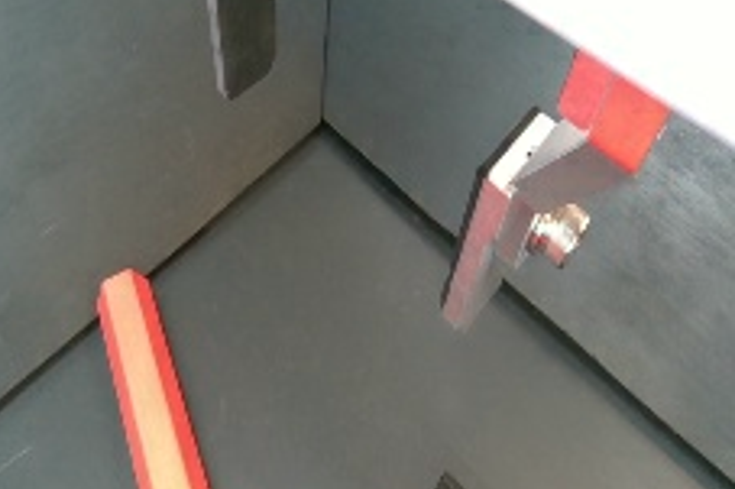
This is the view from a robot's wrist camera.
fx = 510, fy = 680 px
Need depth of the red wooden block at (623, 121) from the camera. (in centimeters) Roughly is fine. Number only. 9
